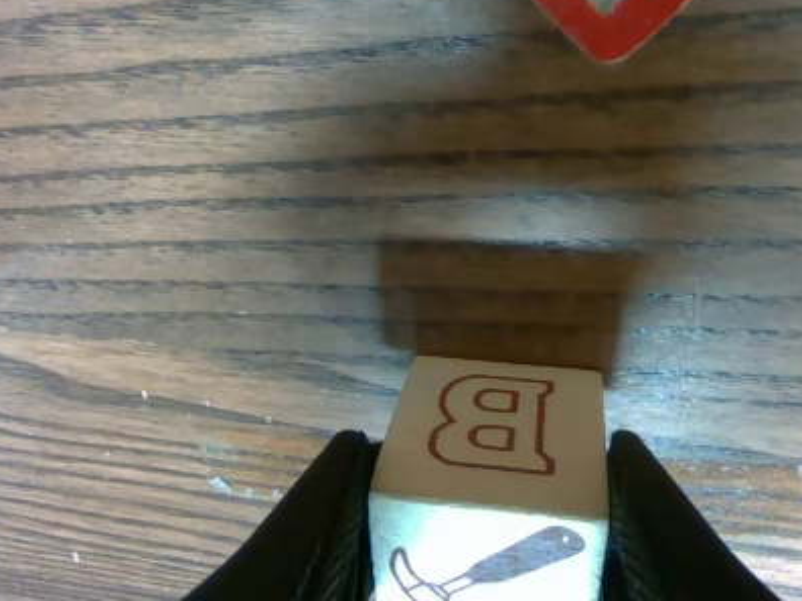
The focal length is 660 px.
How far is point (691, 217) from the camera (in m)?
0.091
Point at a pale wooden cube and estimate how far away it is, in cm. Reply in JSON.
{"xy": [491, 492], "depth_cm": 7.9}
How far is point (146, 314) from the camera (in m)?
0.113
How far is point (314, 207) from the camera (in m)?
0.099
